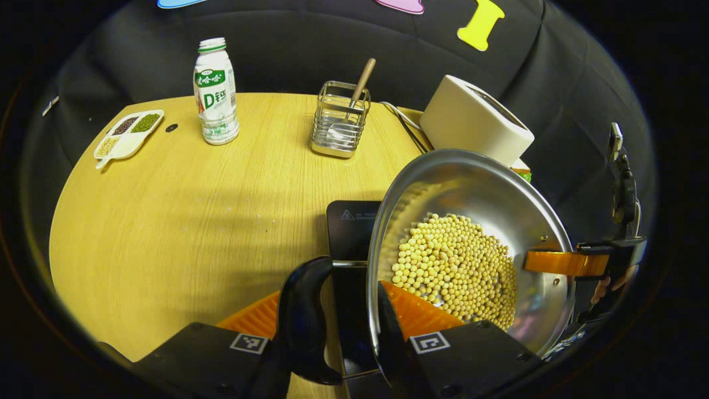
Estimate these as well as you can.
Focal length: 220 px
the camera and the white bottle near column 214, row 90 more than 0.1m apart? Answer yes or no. Yes
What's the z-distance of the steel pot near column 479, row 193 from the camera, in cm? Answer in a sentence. From the lens, the steel pot near column 479, row 193 is about 22.7cm away.
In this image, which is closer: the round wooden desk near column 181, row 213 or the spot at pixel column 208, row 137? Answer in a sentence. Checking the round wooden desk near column 181, row 213 against the spot at pixel column 208, row 137, the one with less depth is the round wooden desk near column 181, row 213.
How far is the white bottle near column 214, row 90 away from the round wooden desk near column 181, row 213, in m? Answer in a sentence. The estimated distance from the round wooden desk near column 181, row 213 to the white bottle near column 214, row 90 is 0.193m.
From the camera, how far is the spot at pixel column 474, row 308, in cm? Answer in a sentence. The z-distance from the camera to the spot at pixel column 474, row 308 is 16.9cm.
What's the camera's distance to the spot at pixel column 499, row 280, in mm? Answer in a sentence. Seen from the camera, the spot at pixel column 499, row 280 lies at a depth of 197mm.
